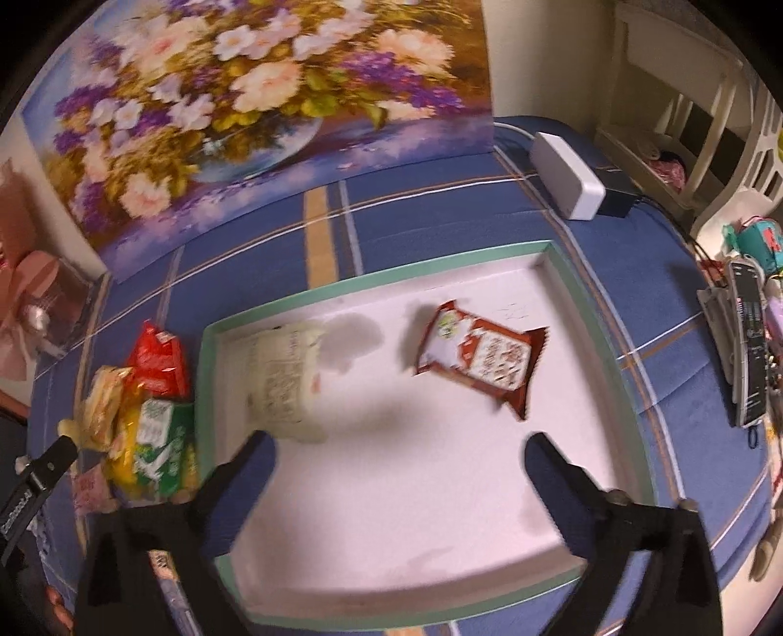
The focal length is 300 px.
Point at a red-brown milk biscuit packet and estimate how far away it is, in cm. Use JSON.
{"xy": [471, 350], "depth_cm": 18.2}
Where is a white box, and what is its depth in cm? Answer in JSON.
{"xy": [577, 193], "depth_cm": 22.1}
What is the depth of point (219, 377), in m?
0.218
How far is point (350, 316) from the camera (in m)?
0.233
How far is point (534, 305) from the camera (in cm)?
21.7
